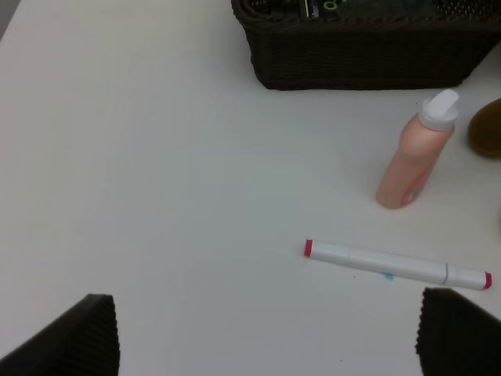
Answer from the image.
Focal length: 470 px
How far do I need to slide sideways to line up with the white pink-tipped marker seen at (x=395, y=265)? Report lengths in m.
right 0.121

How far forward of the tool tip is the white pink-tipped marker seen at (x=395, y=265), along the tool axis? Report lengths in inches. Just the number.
10.0

